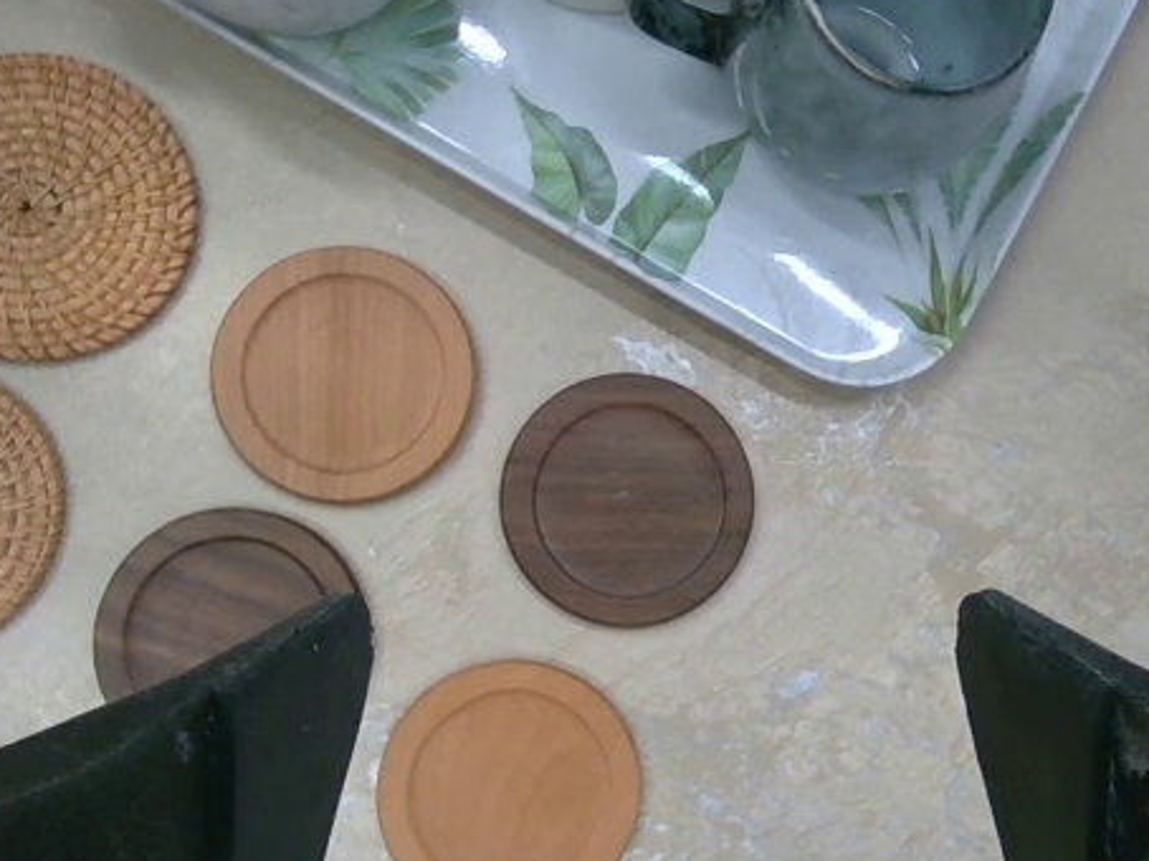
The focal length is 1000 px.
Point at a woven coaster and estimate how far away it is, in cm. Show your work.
Pixel: (31, 188)
Endpoints: (31, 54), (31, 358)
Apparent size = 358 - 54 = 304 px
True size ≈ 10.6 cm
Distance = focal length × true size / apparent size = 1000 × 10.6 / 304 = 34.9 cm
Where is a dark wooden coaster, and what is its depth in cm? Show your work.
Pixel: (628, 484)
Endpoints: (502, 500), (752, 500)
Apparent size = 752 - 502 = 250 px
True size ≈ 8.9 cm
Distance = focal length × true size / apparent size = 1000 × 8.9 / 250 = 35.6 cm
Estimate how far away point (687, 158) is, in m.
0.363
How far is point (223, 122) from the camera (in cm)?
34.9
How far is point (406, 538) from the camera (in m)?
0.349
